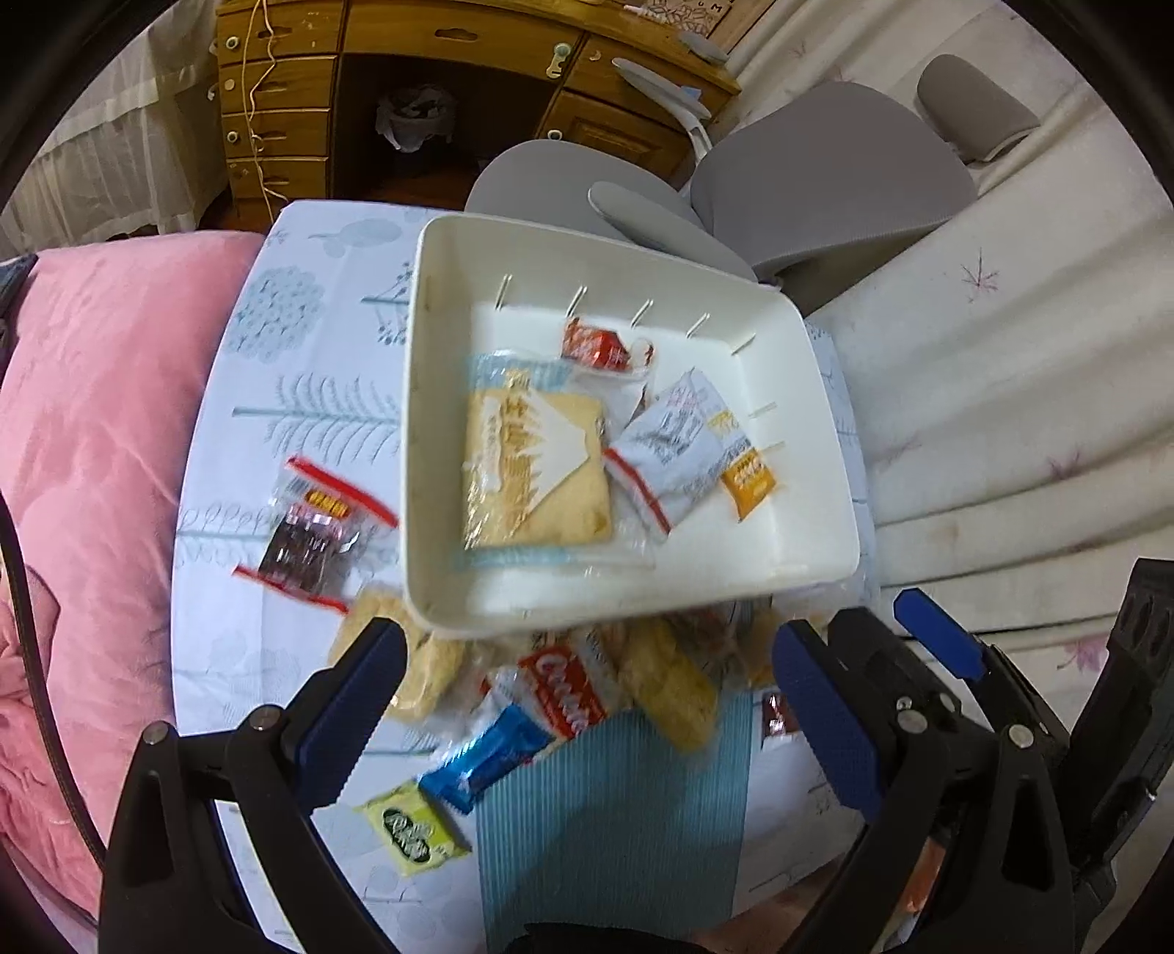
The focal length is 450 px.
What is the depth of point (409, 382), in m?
0.203
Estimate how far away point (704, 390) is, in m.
0.368
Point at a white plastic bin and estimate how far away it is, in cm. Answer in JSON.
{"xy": [807, 543], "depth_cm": 35.2}
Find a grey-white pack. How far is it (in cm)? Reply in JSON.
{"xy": [676, 448], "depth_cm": 29.1}
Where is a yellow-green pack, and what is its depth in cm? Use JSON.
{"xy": [412, 829], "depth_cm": 20.6}
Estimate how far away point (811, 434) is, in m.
0.348
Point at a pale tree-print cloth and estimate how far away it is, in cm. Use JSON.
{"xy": [308, 382], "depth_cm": 26.5}
